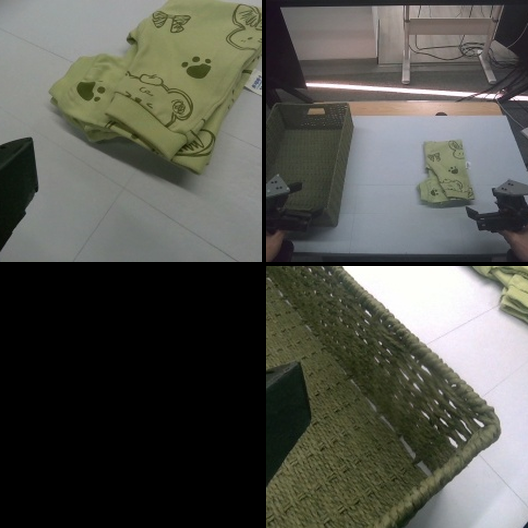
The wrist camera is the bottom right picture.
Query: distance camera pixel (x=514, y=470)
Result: around 226 mm
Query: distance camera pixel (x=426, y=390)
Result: around 153 mm
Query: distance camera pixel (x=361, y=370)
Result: around 232 mm
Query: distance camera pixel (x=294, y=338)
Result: around 289 mm
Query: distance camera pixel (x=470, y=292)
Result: around 364 mm
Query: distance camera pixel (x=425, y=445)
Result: around 195 mm
